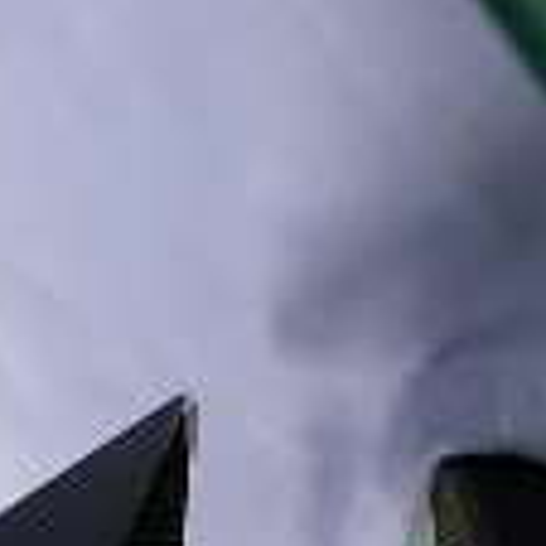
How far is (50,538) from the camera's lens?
11.8 cm

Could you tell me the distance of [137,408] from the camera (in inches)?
8.51

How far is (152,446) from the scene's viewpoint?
145 millimetres

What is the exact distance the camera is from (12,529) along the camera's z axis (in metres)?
0.121

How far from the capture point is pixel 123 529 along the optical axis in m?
0.126
